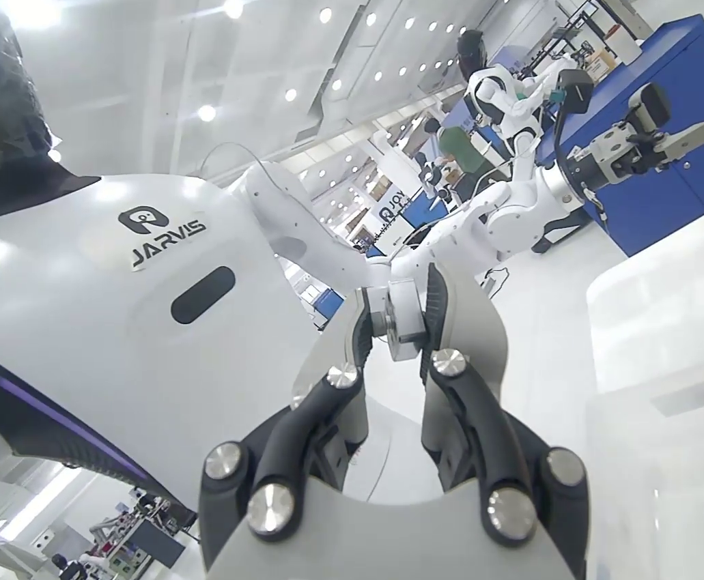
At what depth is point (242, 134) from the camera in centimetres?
486.5

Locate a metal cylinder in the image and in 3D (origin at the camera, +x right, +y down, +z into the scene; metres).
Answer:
(399, 335), at (0.019, 0.016, 0.115)

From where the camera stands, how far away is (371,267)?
547mm

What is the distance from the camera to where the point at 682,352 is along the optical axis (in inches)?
13.97

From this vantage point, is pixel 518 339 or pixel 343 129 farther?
pixel 343 129

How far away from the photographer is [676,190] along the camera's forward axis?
103.6cm

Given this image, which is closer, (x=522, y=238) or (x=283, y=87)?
(x=522, y=238)

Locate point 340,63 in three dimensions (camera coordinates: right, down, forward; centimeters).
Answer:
(-14.4, -362.7, 514.7)

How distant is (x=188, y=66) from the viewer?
357.5 centimetres

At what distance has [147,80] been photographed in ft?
11.04

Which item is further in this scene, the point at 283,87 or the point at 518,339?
the point at 283,87

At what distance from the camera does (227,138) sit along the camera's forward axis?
4.73 metres

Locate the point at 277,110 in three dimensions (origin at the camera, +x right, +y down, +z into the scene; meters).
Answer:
(-1.074, -2.725, 4.996)

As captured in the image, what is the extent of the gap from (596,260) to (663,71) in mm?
1276

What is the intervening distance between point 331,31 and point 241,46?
1.50 metres

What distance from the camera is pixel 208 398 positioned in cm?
30.0

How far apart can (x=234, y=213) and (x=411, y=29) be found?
6.85 metres

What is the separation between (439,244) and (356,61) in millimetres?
6117
